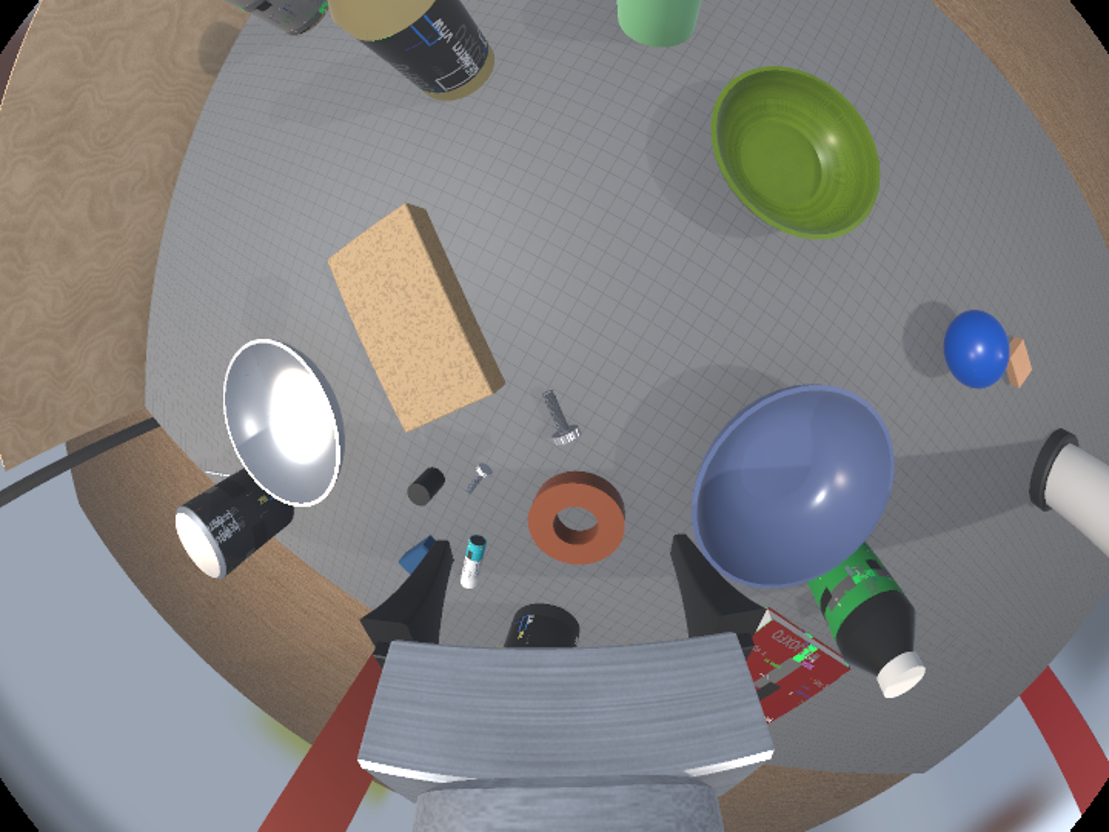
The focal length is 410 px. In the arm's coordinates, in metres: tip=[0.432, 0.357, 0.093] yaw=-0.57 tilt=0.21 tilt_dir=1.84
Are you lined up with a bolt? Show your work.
Bolt: pixel (561, 419)
Going straight down, the gripper lands at: (589, 435)
Gap right in the image ~ -0.018 m
Gap up in the image ~ 0.015 m
Image right, in the arm's axes = (cos(yaw), sin(yaw)) = (cos(-0.57), sin(-0.57)) = (0.842, -0.540)
Image up, in the arm's axes = (-sin(yaw), cos(yaw)) = (0.540, 0.842)
Move = gap right * image right + gap up * image up = -0.018 * (0.842, -0.540) + 0.015 * (0.540, 0.842) = (-0.007, 0.022) m
Goal = tip + move = (0.432, 0.357) + (-0.007, 0.022) = (0.425, 0.379) m
Length of the move = sqrt((-0.007)**2 + 0.022**2) = 0.023 m
Lined up (within 0.02 m)? 0.023 >= 0.02, so no
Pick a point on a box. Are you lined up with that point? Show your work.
Box: pixel (415, 318)
Going straight down, the gripper lands at: (589, 435)
Gap right in the image ~ -0.105 m
Gap up in the image ~ 0.085 m
Image right, in the arm's axes = (cos(yaw), sin(yaw)) = (cos(-0.57), sin(-0.57)) = (0.842, -0.540)
Image up, in the arm's axes = (-sin(yaw), cos(yaw)) = (0.540, 0.842)
Move = gap right * image right + gap up * image up = -0.105 * (0.842, -0.540) + 0.085 * (0.540, 0.842) = (-0.043, 0.128) m
Goal = tip + move = (0.432, 0.357) + (-0.043, 0.128) = (0.389, 0.485) m
Length of the move = sqrt((-0.043)**2 + 0.128**2) = 0.135 m
Lined up (within 0.02 m)? 0.135 >= 0.02, so no
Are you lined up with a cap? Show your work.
Cap: pixel (425, 486)
Going straight down, the gripper lands at: (589, 435)
Gap right in the image ~ -0.113 m
Gap up in the image ~ -0.033 m
Image right, in the arm's axes = (cos(yaw), sin(yaw)) = (cos(-0.57), sin(-0.57)) = (0.842, -0.540)
Image up, in the arm's axes = (-sin(yaw), cos(yaw)) = (0.540, 0.842)
Move = gap right * image right + gap up * image up = -0.113 * (0.842, -0.540) + (-0.033) * (0.540, 0.842) = (-0.113, 0.033) m
Goal = tip + move = (0.432, 0.357) + (-0.113, 0.033) = (0.319, 0.390) m
Length of the move = sqrt((-0.113)**2 + 0.033**2) = 0.118 m
Lined up (within 0.02 m)? 0.118 >= 0.02, so no
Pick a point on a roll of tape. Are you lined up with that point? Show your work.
Roll of tape: pixel (567, 538)
Going straight down, the gripper lands at: (589, 435)
Gap right in the image ~ -0.014 m
Gap up in the image ~ -0.076 m
Image right, in the arm's axes = (cos(yaw), sin(yaw)) = (cos(-0.57), sin(-0.57)) = (0.842, -0.540)
Image up, in the arm's axes = (-sin(yaw), cos(yaw)) = (0.540, 0.842)
Move = gap right * image right + gap up * image up = -0.014 * (0.842, -0.540) + (-0.076) * (0.540, 0.842) = (-0.053, -0.056) m
Goal = tip + move = (0.432, 0.357) + (-0.053, -0.056) = (0.379, 0.301) m
Length of the move = sqrt((-0.053)**2 + (-0.056)**2) = 0.077 m
Lined up (within 0.02 m)? 0.077 >= 0.02, so no
